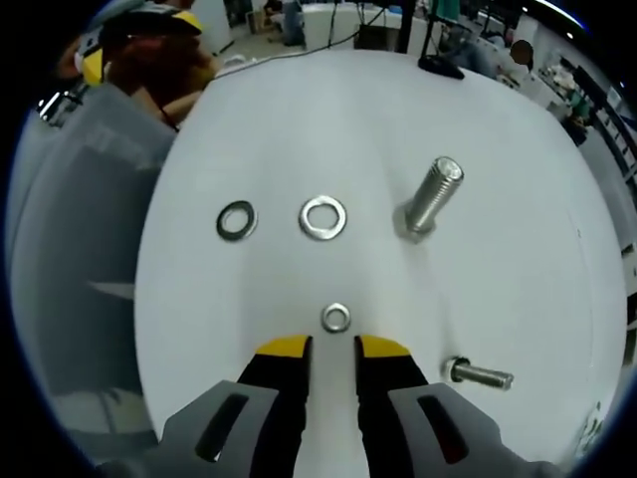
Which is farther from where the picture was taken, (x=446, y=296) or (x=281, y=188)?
(x=281, y=188)

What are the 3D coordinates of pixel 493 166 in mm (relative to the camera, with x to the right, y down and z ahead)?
(193, -88, 174)

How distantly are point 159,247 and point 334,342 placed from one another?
16.8cm

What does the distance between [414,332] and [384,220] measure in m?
0.082

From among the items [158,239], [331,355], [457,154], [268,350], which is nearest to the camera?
[268,350]

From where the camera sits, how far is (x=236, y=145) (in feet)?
0.617

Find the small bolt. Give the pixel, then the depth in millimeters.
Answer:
(479, 375), 79 millimeters

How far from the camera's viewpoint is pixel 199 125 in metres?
0.213

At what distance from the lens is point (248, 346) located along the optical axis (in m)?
0.120

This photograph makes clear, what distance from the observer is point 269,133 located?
19.2 cm

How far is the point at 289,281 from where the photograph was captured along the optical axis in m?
0.136

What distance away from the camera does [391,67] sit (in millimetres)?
267

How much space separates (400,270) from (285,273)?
3.06 inches

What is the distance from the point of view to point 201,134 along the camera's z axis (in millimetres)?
203

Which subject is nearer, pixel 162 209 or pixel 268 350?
pixel 268 350

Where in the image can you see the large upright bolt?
(433, 198)

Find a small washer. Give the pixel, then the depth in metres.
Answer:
[334, 318], 0.126 metres

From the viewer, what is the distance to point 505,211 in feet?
0.498

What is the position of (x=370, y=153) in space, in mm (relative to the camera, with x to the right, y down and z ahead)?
(41, -81, 176)

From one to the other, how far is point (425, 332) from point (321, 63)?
1.341ft
